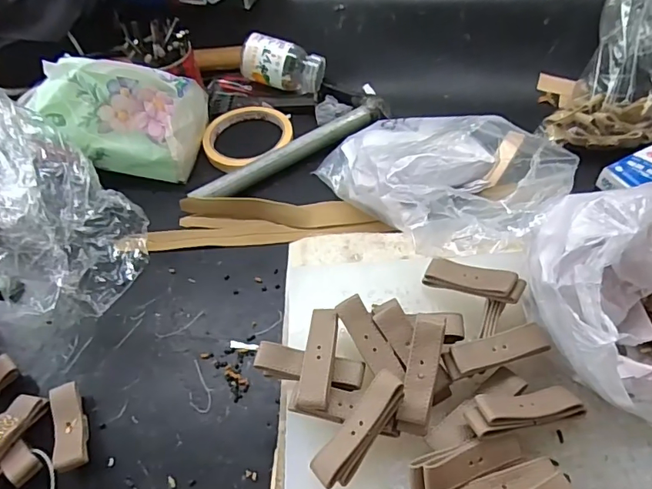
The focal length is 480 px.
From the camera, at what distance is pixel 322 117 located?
528mm

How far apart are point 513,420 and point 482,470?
0.100ft

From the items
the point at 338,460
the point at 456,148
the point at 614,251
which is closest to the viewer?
the point at 614,251

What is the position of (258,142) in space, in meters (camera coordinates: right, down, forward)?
(-0.072, -0.109, 0.521)

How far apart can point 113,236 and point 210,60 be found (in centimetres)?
24.6

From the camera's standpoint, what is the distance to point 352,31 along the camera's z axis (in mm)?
554

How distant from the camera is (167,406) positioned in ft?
1.14

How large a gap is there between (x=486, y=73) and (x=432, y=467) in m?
0.44

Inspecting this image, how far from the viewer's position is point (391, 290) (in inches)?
13.34

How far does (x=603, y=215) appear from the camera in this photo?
0.24 metres

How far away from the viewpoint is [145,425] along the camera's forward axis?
340mm

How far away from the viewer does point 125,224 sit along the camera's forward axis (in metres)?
0.44

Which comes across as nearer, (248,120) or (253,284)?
(253,284)

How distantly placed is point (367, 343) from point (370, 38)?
0.39 metres

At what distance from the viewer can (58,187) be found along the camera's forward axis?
37.3cm

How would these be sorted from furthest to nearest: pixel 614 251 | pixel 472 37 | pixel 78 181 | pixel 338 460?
pixel 472 37, pixel 78 181, pixel 338 460, pixel 614 251

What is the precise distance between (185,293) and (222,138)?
19.8 centimetres

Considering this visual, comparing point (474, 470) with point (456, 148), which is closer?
point (474, 470)

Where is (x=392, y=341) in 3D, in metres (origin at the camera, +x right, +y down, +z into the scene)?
(0.040, 0.059, 0.291)

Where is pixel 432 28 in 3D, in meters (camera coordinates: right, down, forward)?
(0.118, -0.240, 0.541)

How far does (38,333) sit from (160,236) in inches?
4.83

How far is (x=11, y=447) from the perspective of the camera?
32.2 centimetres

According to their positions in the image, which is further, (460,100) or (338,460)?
(460,100)
